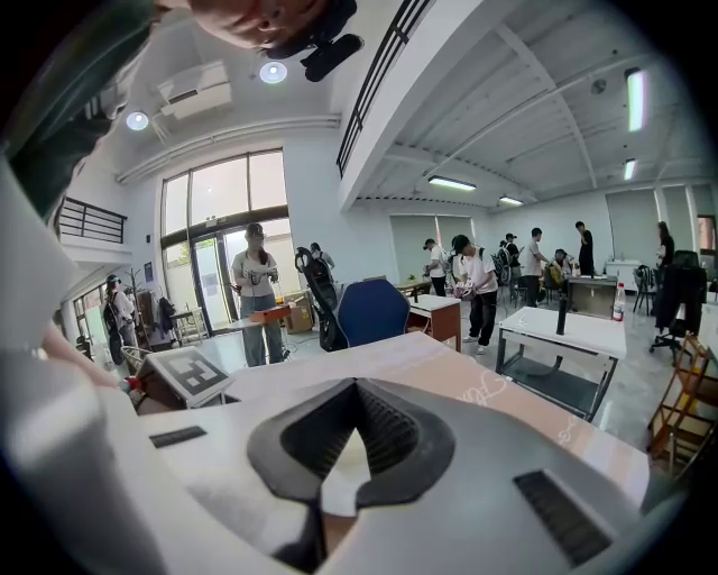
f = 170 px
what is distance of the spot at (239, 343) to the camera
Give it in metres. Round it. 2.72 m.
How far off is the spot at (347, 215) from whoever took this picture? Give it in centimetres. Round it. 356 cm.
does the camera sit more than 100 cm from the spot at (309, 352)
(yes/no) Yes.
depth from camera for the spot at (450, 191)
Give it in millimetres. 3328 mm.
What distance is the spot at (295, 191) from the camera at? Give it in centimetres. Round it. 319 cm.
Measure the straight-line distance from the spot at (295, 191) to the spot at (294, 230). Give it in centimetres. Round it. 89 cm.
